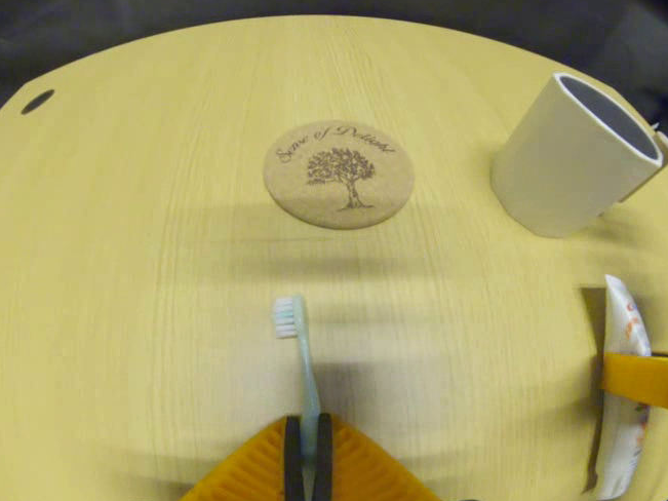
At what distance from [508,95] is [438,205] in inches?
7.65

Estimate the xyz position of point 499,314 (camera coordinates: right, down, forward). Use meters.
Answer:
(0.086, 0.035, 0.152)

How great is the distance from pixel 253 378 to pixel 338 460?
60mm

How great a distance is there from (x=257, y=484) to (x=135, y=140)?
0.753ft

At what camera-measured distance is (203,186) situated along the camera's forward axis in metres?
0.17

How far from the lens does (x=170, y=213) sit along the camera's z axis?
16.0cm

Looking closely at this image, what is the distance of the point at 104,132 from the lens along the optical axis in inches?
7.35

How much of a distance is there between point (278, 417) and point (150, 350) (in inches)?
2.81

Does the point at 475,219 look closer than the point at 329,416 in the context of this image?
No

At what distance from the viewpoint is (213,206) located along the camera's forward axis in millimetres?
164

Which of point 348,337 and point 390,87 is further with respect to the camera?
point 390,87

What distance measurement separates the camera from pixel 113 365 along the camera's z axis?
0.415 feet

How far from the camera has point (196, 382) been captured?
0.423 ft

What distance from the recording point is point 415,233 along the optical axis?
16.7 centimetres

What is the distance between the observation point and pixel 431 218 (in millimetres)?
171

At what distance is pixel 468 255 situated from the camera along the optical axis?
0.16m

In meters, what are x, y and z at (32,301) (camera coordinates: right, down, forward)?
(-0.176, 0.026, 0.130)

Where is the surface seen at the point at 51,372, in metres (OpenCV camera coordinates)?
(-0.154, 0.070, 0.118)

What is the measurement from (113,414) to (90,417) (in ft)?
0.05

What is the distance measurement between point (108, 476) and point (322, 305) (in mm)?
159

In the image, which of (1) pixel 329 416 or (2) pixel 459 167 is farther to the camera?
(2) pixel 459 167
